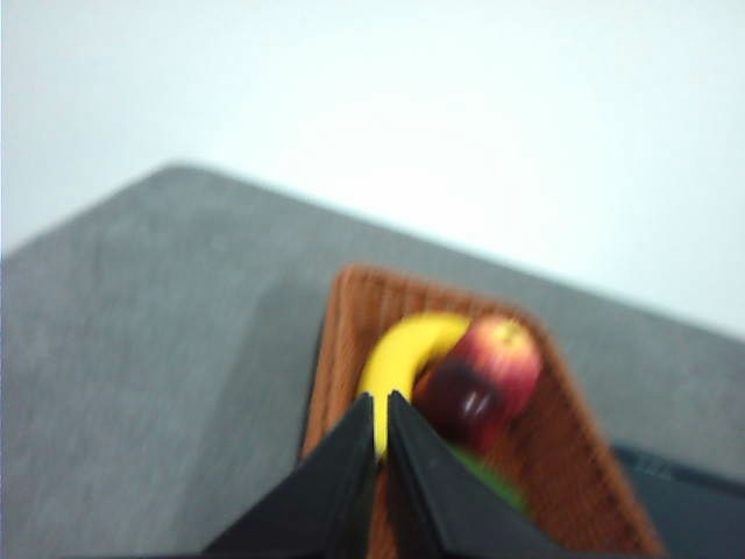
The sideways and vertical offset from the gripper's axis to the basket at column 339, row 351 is 2.9 centimeters to the left and 9.3 centimeters down.
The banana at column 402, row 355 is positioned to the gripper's right.
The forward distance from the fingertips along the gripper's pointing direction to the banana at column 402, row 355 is 23.6 centimeters.
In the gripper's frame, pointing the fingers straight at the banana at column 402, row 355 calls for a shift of 1.4 centimeters to the right and 11.5 centimeters down.
